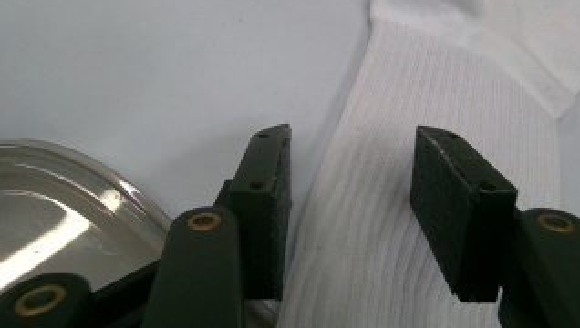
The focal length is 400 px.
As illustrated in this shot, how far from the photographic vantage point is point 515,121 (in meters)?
0.13

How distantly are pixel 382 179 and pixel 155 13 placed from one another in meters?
0.08

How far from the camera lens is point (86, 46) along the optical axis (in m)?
0.11

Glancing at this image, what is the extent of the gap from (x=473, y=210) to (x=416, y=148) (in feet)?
0.10

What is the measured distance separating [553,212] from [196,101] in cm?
9.0

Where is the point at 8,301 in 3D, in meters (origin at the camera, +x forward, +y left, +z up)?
(0.057, 0.039, -0.019)

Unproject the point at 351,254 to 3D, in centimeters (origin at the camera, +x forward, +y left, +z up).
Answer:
(9.2, -1.4, -2.1)

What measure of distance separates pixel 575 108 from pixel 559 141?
0.02m

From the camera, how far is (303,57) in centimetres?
12.2

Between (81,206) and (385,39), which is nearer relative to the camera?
(81,206)

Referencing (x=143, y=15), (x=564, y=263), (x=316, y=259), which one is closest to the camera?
(x=564, y=263)

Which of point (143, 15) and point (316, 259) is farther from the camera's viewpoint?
point (143, 15)

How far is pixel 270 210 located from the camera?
2.78 inches

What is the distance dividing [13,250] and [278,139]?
6.6 centimetres

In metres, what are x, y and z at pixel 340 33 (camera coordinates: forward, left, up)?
(0.126, -0.016, 0.042)

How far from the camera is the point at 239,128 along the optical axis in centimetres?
11.3

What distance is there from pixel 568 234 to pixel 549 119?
0.09 meters

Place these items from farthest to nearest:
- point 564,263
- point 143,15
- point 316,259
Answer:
point 143,15, point 316,259, point 564,263

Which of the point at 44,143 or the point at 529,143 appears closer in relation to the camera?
the point at 44,143

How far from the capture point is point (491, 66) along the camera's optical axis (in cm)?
13.2

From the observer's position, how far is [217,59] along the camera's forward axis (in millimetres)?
117

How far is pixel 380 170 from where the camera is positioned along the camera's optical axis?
0.10m

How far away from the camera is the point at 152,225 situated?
102mm
